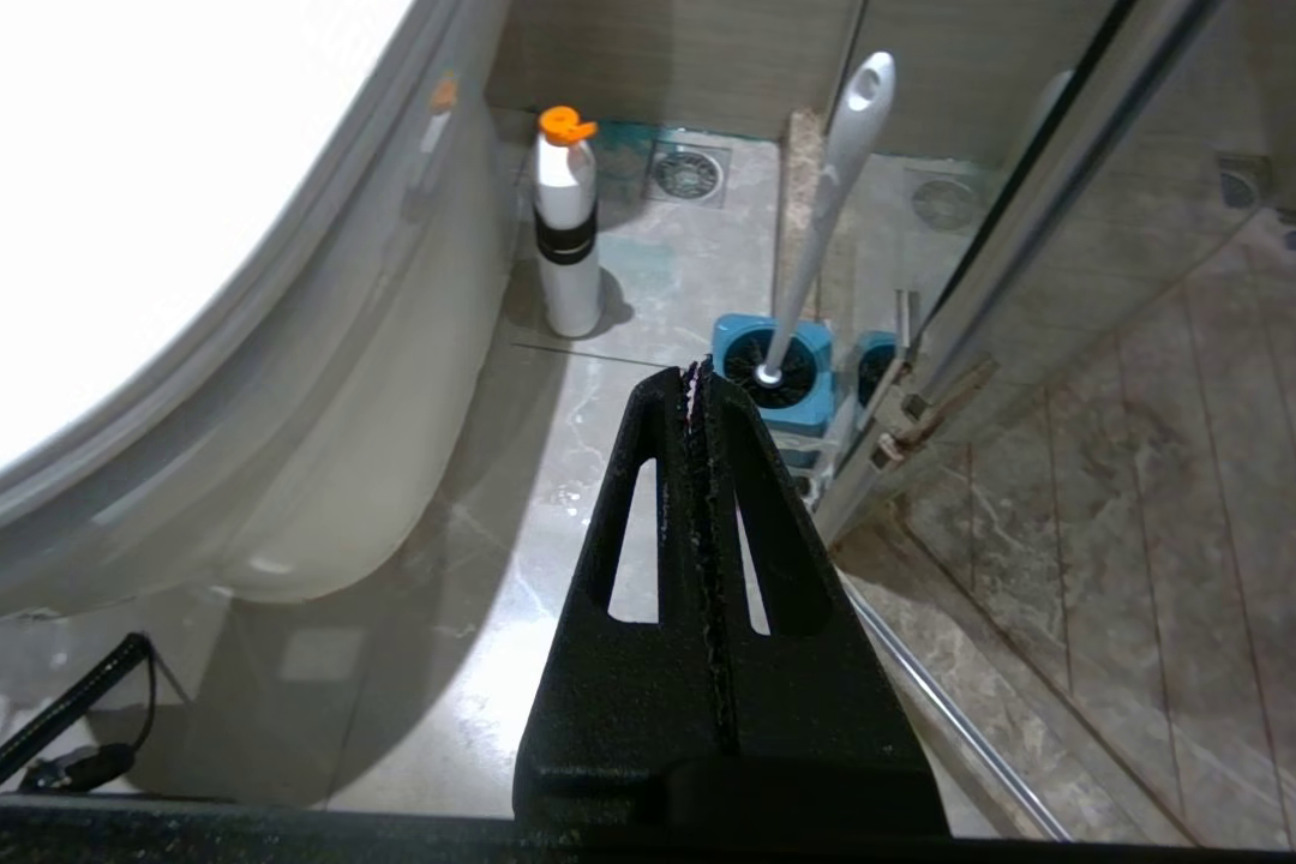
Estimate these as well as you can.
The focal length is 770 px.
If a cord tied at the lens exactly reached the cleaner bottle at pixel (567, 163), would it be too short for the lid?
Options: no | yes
no
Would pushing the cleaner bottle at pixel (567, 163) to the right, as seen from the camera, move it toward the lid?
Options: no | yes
no
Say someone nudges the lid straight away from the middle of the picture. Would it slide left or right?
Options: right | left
left
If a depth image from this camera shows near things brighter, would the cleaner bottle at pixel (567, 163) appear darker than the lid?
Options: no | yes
yes
